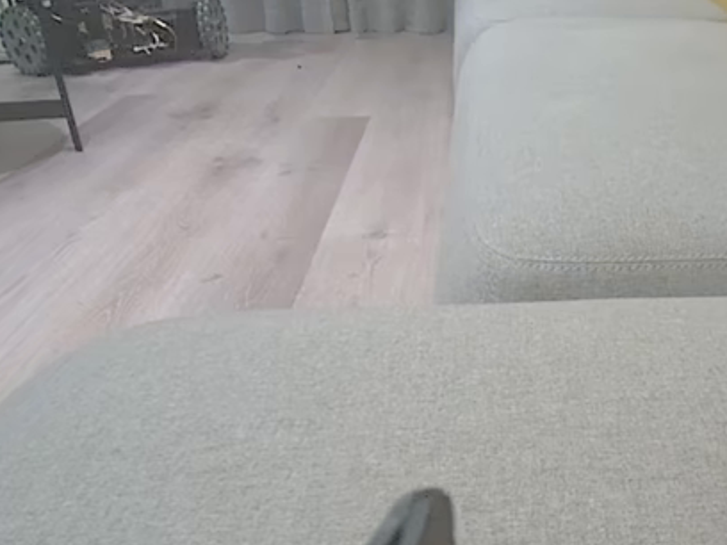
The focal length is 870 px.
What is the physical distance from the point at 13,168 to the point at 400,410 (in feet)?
6.620

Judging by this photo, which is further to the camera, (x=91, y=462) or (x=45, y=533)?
(x=91, y=462)

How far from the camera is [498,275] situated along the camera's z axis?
27.01 inches

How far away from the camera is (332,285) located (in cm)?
148.9

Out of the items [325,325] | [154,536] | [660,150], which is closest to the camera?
[154,536]

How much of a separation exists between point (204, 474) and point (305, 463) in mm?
41

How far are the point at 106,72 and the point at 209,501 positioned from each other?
3.110m

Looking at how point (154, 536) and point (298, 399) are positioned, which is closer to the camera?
point (154, 536)

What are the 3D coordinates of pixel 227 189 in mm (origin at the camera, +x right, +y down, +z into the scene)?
(-267, -163, 2019)

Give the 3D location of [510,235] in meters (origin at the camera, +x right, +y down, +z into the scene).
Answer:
(0.115, -0.031, 0.707)

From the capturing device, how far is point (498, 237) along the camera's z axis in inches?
27.94

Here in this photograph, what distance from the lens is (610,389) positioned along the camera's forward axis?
15.37 inches

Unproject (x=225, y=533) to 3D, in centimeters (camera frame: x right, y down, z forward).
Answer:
(-5.2, 9.7, 34.0)

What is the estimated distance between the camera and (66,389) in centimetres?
49.0

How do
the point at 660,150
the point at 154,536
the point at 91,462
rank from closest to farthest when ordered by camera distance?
the point at 154,536
the point at 91,462
the point at 660,150

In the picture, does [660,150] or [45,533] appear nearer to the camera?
[45,533]

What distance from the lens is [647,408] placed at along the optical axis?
369 millimetres

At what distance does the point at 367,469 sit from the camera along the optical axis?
1.188 ft

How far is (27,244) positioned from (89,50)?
1.660 meters

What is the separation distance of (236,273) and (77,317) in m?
0.250

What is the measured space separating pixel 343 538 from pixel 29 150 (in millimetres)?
2227

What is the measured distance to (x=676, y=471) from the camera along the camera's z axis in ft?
1.060

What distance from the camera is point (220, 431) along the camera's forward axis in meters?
0.413
